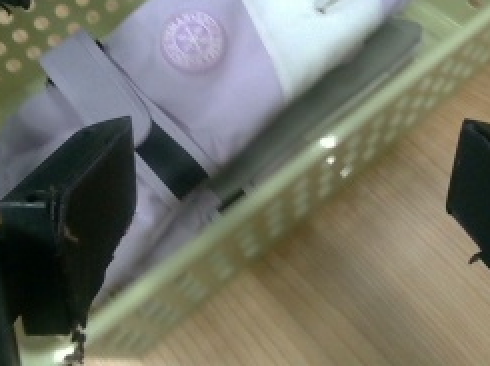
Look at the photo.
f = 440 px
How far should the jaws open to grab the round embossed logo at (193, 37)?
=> Around 1.1 in.
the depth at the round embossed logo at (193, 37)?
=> Around 7.9 in.
